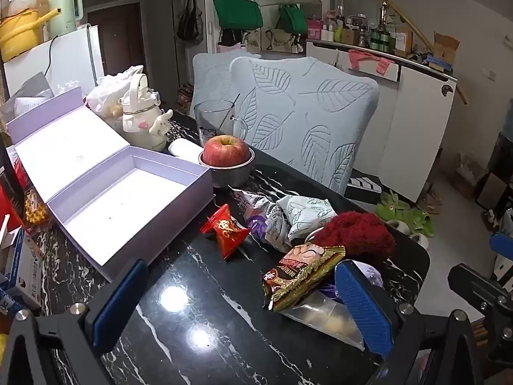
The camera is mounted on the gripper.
Operator: Sliding the white fridge at [75, 61] straight sideways out of the frame, which way is the longer trip, left or right?
Robot: right
Operator: Suppose the image is mirrored so that its top and bottom trade places. Is the white kettle at [147, 126] then on the left or right side?
Robot: left
